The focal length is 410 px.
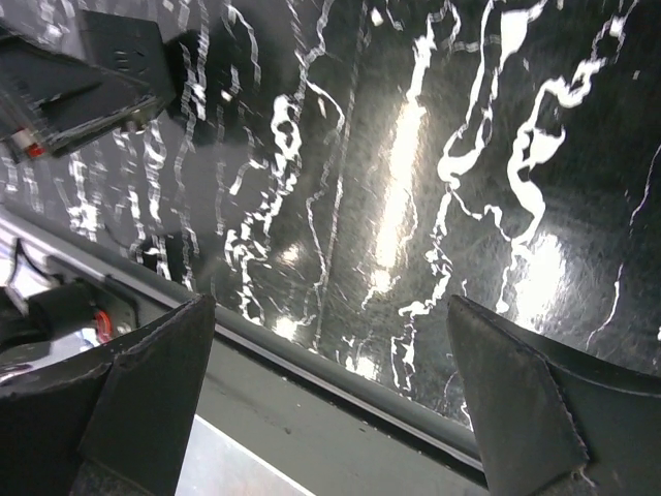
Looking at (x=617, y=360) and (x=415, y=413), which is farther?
(x=415, y=413)

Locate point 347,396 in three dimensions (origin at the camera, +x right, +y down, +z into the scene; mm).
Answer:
(11, 126, 354)

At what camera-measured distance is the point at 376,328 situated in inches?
12.12

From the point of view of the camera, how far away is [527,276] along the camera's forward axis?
239mm

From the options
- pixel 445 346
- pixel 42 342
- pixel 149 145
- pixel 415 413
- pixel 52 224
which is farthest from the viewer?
pixel 52 224

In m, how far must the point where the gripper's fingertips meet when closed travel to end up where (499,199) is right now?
0.140

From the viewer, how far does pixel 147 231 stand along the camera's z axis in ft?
1.400

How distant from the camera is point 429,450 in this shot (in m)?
0.319

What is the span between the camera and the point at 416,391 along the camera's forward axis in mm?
305

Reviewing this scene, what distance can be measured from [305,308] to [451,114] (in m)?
0.190

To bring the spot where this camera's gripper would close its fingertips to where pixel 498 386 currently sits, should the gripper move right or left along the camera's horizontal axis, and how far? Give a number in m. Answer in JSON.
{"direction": "right", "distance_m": 0.044}

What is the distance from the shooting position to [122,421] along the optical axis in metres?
0.086

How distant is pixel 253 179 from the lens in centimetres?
32.9

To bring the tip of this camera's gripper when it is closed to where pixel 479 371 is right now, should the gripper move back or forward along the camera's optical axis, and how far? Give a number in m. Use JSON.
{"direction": "back", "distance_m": 0.033}

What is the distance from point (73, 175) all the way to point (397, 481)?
47.8 centimetres

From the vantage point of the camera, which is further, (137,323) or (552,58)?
(137,323)

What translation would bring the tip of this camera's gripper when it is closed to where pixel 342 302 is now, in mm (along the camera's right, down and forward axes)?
(8, 20, 169)

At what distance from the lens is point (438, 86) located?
23.4 cm

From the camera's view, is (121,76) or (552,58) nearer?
(552,58)

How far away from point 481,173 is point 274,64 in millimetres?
165

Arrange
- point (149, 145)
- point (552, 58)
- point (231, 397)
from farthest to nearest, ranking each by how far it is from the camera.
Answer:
point (231, 397)
point (149, 145)
point (552, 58)

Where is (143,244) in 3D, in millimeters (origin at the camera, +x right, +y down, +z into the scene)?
(-209, -9, 439)

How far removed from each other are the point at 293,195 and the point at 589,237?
0.197 meters

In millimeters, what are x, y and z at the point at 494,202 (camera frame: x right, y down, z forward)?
(94, -30, 237)

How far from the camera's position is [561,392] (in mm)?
74

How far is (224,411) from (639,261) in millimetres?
402

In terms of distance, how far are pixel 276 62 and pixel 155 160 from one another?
17.2 cm
